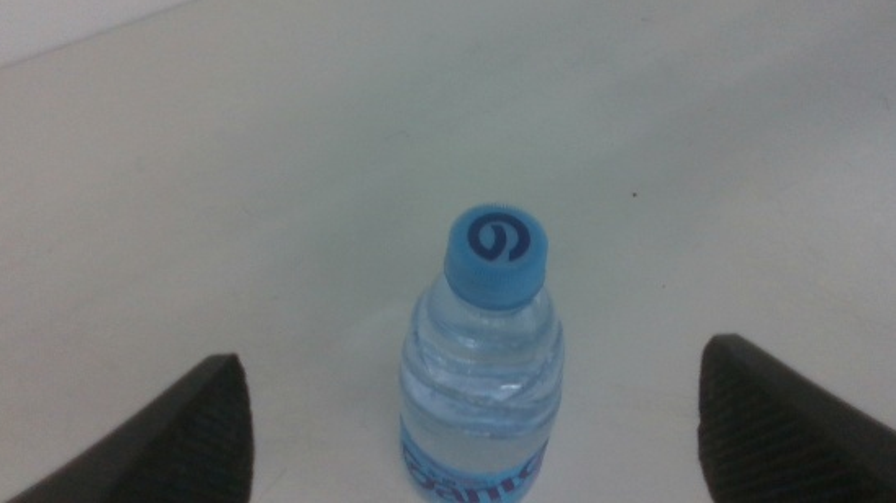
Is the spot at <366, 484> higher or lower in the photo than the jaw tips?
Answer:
lower
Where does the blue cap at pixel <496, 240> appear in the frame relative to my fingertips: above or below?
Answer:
above
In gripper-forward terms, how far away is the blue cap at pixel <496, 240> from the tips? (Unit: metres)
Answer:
around 0.109 m
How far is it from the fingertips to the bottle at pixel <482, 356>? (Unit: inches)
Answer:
around 5.2 in
